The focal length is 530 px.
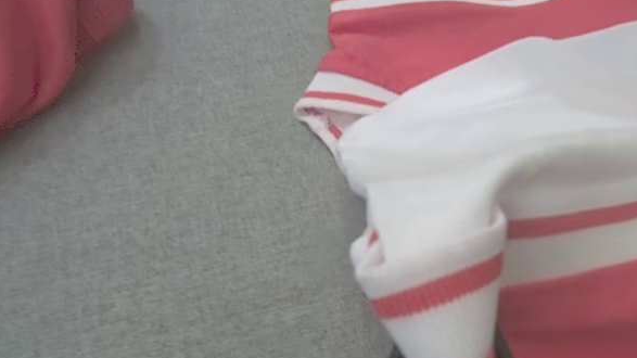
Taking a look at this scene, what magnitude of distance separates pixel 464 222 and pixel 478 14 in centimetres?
18.8

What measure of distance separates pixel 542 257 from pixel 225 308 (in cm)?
10.0

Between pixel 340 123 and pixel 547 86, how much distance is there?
9.3cm

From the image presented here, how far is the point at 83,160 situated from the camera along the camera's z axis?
0.216 metres

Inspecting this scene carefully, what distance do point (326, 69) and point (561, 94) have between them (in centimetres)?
11.6

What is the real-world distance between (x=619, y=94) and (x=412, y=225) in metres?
0.080

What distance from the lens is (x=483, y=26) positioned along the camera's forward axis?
0.238 metres

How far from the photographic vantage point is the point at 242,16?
0.279 metres

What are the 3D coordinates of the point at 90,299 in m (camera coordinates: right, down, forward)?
(-0.067, 0.037, 0.173)

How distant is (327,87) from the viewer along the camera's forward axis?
0.217 m

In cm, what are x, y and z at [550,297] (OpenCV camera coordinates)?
(4.7, 2.3, 9.9)

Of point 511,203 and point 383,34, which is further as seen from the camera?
point 383,34

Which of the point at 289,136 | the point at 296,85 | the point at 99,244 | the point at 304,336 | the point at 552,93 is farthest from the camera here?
the point at 296,85

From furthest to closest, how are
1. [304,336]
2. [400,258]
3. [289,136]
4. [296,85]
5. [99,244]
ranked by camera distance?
[296,85]
[289,136]
[99,244]
[304,336]
[400,258]

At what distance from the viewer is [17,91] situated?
224 mm

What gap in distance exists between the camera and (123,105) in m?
0.237

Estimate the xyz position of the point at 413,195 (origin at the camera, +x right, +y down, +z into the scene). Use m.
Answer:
(0.015, 0.002, 0.087)

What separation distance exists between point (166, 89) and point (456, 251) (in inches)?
7.53

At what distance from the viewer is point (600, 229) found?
99 millimetres

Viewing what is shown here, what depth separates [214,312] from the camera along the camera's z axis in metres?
0.164

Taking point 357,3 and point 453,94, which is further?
point 357,3

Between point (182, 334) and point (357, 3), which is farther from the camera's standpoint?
point (357, 3)

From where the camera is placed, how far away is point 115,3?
26.1 centimetres
